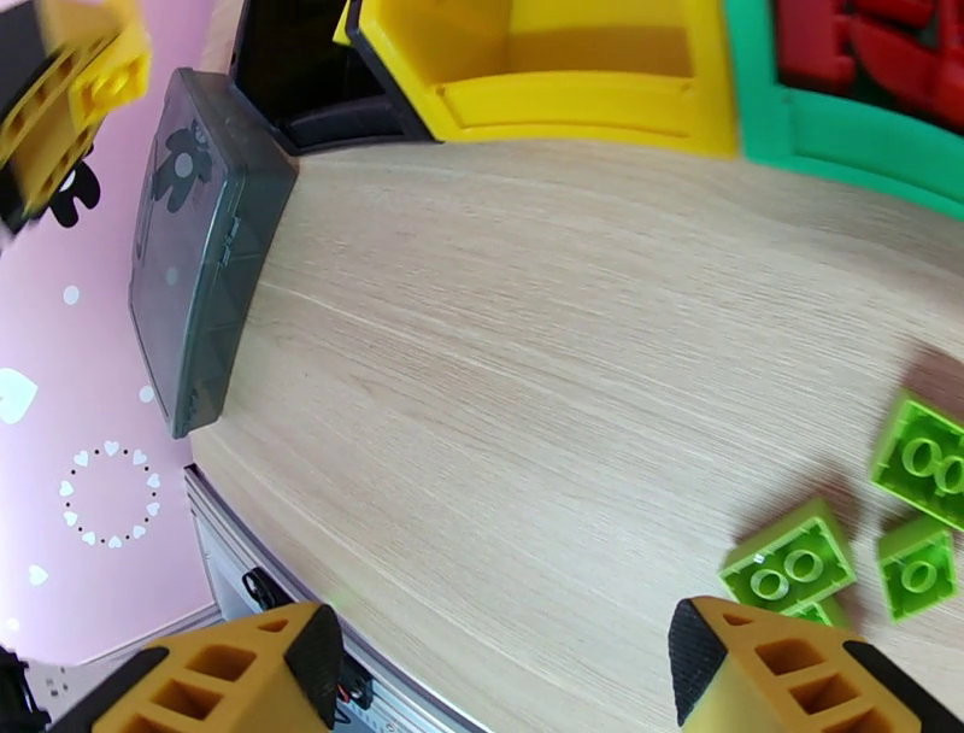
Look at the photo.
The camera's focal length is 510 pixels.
Within the frame, could more equal-width items be lined up side by side to the right of the green lego at (798, 561) than to its left?
[a] no
[b] yes
a
When laying out callouts, which side of the green lego at (798, 561), right or left, is farther from the gripper?
[a] right
[b] left
a
